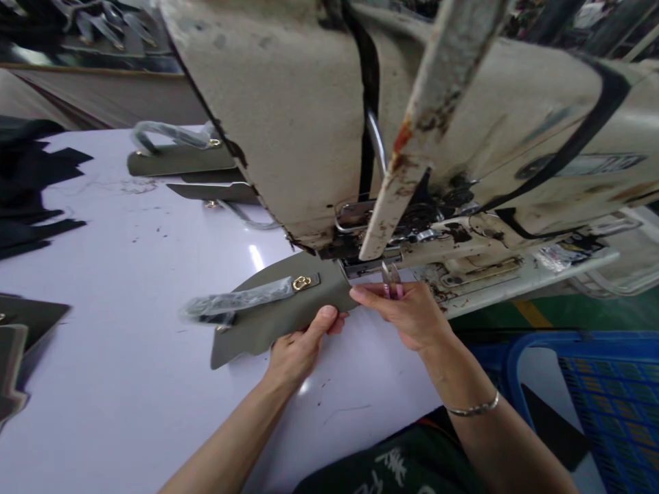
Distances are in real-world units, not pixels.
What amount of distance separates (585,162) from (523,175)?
4.4 centimetres

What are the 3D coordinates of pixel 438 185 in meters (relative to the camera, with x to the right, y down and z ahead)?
(0.060, -0.046, 0.109)

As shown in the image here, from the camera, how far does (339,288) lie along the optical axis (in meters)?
0.251

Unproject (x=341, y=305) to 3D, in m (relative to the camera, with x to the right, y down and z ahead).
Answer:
(0.015, 0.089, 0.253)

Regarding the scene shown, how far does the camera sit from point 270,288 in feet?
0.870

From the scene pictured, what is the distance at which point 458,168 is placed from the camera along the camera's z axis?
98 mm

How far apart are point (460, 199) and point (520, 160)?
3.9 cm

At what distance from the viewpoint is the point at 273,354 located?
253 mm

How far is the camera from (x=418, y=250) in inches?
11.43

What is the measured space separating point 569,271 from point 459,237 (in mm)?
413

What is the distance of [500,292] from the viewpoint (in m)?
0.388

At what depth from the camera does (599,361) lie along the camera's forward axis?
17.96 inches

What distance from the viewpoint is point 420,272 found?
418mm

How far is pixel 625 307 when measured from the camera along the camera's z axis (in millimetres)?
1095

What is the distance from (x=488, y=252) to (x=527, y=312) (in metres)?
1.283

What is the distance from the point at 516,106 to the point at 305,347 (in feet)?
0.915

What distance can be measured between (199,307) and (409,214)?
0.245 m

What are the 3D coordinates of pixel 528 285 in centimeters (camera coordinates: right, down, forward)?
(44.6, 11.7, 39.2)
